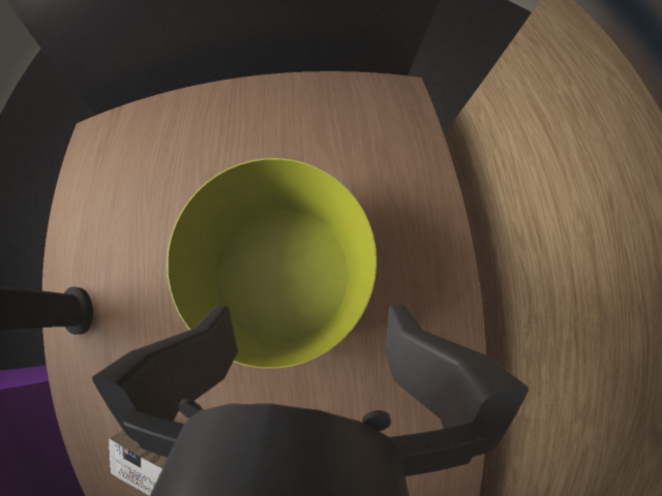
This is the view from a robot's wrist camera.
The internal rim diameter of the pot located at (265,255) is 8.4 inches.
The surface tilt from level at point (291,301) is 0°.
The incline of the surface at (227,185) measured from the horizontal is 87°.
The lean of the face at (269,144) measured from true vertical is 90°.
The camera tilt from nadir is 14°.
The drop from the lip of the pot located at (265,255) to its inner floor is 5.3 inches.
